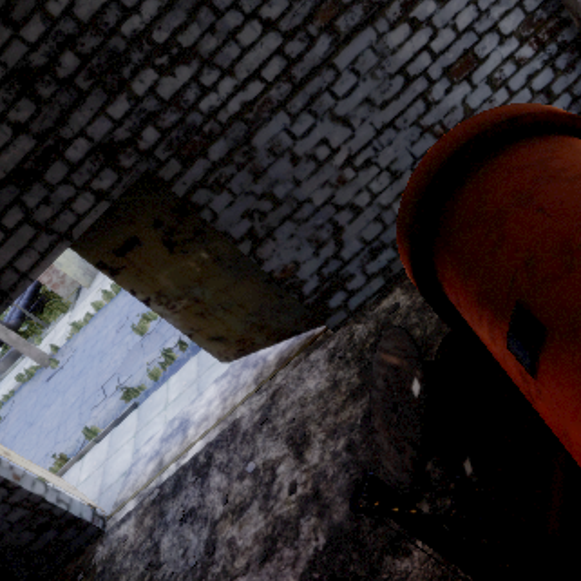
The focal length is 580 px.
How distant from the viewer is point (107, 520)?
10.9m

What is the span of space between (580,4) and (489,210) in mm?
4227

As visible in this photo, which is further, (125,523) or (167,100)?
(125,523)

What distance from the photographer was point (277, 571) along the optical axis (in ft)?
23.4

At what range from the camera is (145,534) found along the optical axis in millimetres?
9794

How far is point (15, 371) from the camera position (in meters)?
26.3

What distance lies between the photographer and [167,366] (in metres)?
14.4

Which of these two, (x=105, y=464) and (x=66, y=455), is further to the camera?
(x=66, y=455)

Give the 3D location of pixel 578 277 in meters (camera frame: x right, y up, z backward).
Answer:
(1.86, 0.09, -3.71)

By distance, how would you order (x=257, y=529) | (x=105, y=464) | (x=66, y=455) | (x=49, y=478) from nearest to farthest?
(x=257, y=529)
(x=49, y=478)
(x=105, y=464)
(x=66, y=455)

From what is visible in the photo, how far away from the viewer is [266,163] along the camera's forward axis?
25.9 ft

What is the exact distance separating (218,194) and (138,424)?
750 centimetres

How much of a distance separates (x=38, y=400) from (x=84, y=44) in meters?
16.6

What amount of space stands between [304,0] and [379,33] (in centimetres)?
105

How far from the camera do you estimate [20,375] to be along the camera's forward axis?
936 inches

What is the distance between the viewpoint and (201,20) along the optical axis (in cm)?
689

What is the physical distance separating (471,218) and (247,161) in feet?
12.3

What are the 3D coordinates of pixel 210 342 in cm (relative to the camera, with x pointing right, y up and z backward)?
(-148, -93, -1098)

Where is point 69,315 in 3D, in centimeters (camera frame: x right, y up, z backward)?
(-960, -99, -2565)

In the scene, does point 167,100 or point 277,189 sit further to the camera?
point 277,189

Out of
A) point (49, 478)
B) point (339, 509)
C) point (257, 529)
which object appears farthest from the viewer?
point (49, 478)

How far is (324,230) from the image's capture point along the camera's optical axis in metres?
8.49

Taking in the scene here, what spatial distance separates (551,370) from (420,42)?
521cm
